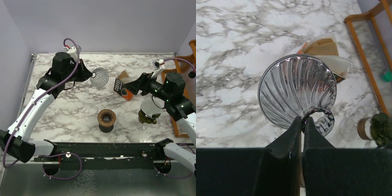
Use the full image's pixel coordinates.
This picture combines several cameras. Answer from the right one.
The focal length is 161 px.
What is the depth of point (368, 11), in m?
0.663
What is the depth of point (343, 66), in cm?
39.9
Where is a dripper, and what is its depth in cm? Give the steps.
Pixel: (296, 88)
Opposite edges: (259, 85), (335, 99)
Size in pixels = sqrt((335 - 259)^2 + (99 - 85)^2) = 77 px
Real size: about 9.7 cm
Distance = focal length * real size / size in pixels = 161 * 9.7 / 77 = 20.3 cm
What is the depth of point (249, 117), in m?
0.411
